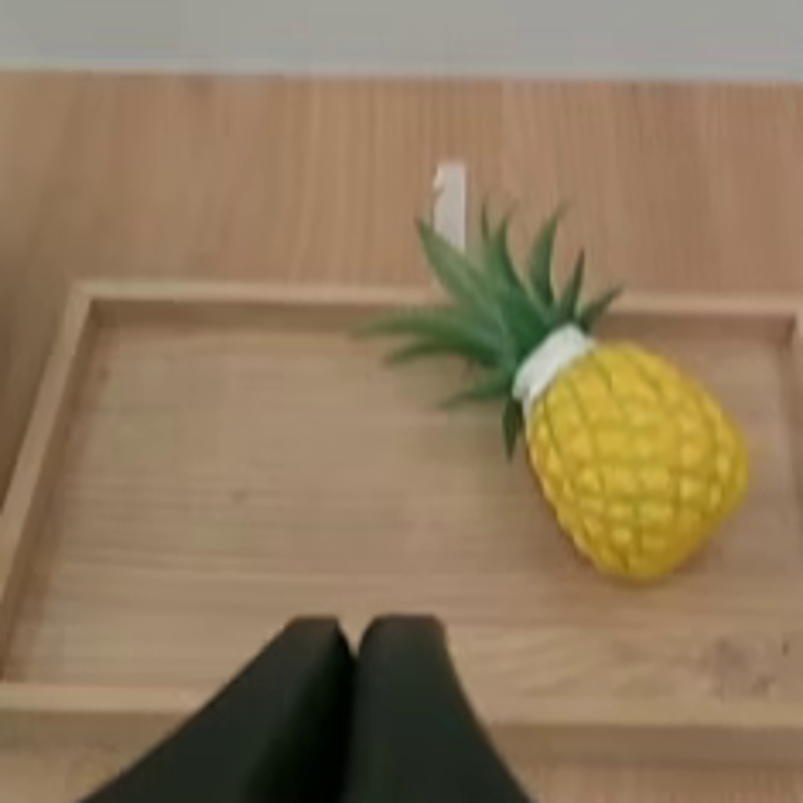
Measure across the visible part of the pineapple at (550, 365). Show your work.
True size ≈ 12.9 cm
Endpoints: (422, 237), (712, 527)
Size in the image = √((712 - 422)² + (527 - 237)²) = 410 px
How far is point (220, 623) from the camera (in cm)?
39.1
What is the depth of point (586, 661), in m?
0.386
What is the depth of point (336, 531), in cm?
41.4
